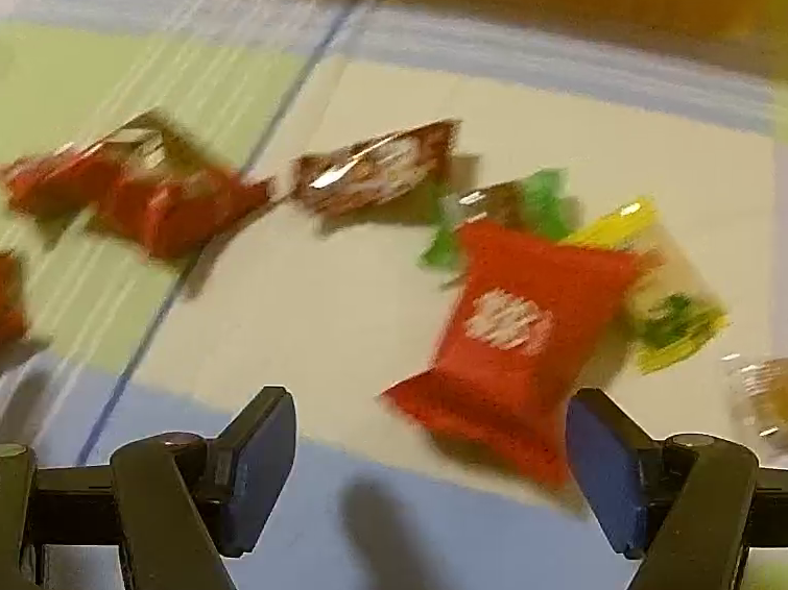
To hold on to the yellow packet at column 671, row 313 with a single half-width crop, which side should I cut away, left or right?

left

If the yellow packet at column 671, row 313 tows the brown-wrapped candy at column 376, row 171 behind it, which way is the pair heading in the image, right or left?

right

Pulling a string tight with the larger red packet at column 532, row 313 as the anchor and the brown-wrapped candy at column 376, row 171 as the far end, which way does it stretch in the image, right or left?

left

